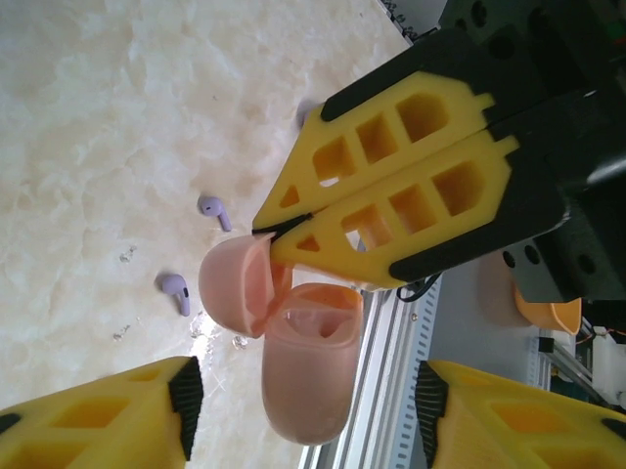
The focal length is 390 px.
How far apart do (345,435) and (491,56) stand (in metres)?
0.380

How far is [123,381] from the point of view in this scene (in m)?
0.075

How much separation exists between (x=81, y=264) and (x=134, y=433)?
0.723ft

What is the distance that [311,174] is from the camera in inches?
3.91

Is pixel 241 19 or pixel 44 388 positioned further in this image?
pixel 241 19

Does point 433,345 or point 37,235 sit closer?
point 37,235

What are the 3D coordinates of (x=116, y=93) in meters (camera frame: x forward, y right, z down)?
(0.273, -0.136, -0.103)

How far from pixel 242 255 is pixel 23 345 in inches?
8.30

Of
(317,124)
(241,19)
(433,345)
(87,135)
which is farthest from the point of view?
(433,345)

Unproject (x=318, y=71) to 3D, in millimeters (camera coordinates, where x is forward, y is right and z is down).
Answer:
(414, 13, -179)

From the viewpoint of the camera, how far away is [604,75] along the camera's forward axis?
0.081 m

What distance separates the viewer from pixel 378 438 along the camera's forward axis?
1.374ft

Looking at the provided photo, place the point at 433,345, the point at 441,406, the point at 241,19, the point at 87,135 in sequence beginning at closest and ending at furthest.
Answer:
the point at 441,406, the point at 87,135, the point at 241,19, the point at 433,345

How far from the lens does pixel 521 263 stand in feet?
0.430

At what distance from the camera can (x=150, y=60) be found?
0.292 metres

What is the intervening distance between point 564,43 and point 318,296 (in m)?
0.080

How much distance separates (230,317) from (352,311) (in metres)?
0.029

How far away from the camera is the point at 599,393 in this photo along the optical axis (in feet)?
2.904

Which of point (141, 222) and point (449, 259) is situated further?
point (141, 222)

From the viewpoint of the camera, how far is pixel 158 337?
27.6cm

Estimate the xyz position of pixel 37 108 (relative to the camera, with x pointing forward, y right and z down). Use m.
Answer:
(0.240, -0.170, -0.081)

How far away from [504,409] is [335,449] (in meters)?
0.354

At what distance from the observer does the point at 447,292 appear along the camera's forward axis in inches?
21.47
